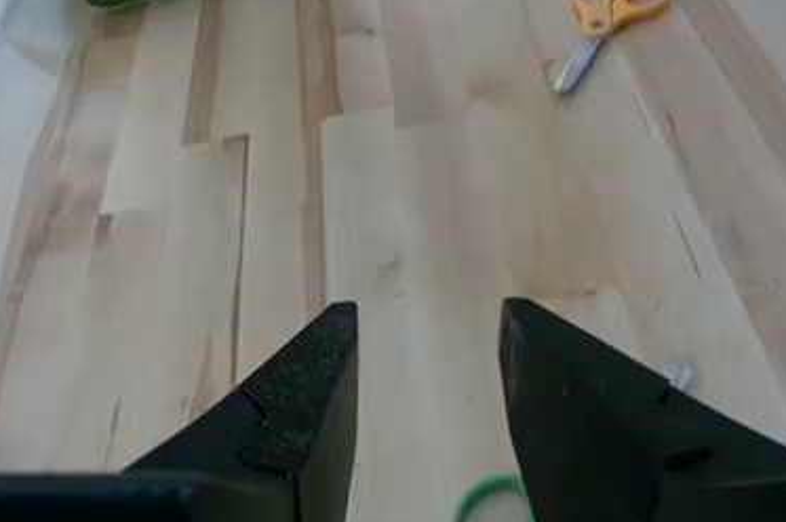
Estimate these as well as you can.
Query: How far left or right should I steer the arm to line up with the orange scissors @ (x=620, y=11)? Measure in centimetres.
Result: 13.9 cm to the right.
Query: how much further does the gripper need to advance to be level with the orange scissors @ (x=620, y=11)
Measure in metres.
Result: 0.323 m.
